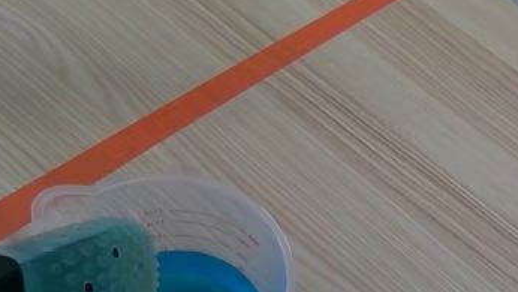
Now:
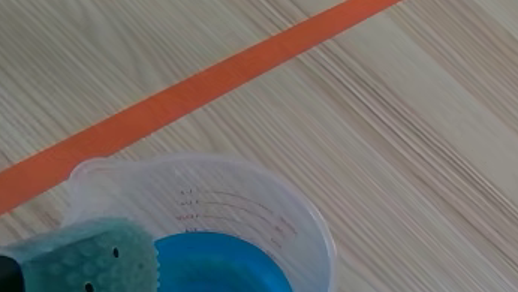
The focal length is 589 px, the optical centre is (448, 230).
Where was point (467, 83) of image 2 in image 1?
[435, 91]
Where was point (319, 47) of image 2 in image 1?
[286, 69]
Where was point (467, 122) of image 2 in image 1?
[436, 128]
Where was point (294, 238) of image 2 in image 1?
[256, 249]
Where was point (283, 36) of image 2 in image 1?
[251, 61]
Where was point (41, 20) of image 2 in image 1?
[16, 65]
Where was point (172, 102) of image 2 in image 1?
[145, 132]
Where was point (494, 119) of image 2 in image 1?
[463, 123]
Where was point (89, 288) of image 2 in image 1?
on the gripper
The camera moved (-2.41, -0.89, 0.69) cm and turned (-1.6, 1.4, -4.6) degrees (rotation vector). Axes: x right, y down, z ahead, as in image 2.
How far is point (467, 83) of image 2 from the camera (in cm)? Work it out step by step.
In image 1: (435, 91)
Lens distortion: small
With the camera's turn undone = (435, 91) rotated by (1.6, -1.4, 4.6) degrees = (432, 72)
Parallax in x = 432 - 467 = -35 px
Pixels from centre = 432 - 448 = -16 px
Depth = (focal length * move right - pixels from centre * move ahead) / parallax = (589 * (-2.41) - (-16) * 0.69) / (-35) = (-1419.49 - (-11.04)) / (-35) = -1408.45 / (-35) = 40.2 cm
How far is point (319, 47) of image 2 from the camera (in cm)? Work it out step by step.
In image 1: (286, 69)
Lens distortion: small
With the camera's turn undone = (286, 69) rotated by (1.6, -1.4, 4.6) degrees = (283, 37)
Parallax in x = 283 - 319 = -36 px
Pixels from centre = 283 - 448 = -165 px
Depth = (focal length * move right - pixels from centre * move ahead) / parallax = (589 * (-2.41) - (-165) * 0.69) / (-36) = (-1419.49 - (-113.85)) / (-36) = -1305.64 / (-36) = 36.3 cm
